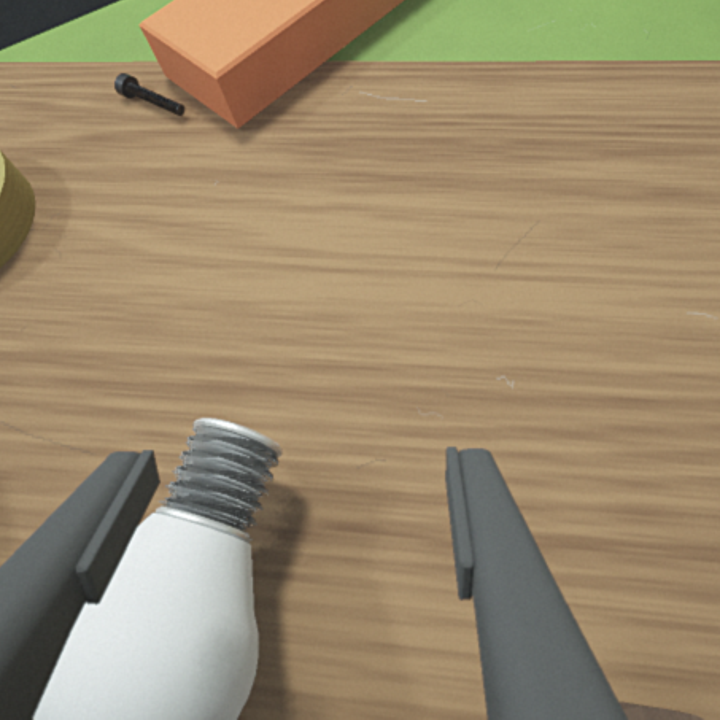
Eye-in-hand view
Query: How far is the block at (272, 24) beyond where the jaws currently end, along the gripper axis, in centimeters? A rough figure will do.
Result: 19 centimeters
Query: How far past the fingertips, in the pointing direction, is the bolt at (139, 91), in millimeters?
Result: 200 millimeters
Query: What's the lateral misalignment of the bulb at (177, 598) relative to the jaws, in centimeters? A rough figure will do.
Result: 3 centimeters left
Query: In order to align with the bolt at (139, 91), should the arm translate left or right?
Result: left
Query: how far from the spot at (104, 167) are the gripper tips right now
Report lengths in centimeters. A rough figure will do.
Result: 20 centimeters
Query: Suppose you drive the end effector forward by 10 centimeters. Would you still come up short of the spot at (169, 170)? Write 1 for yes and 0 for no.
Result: 1
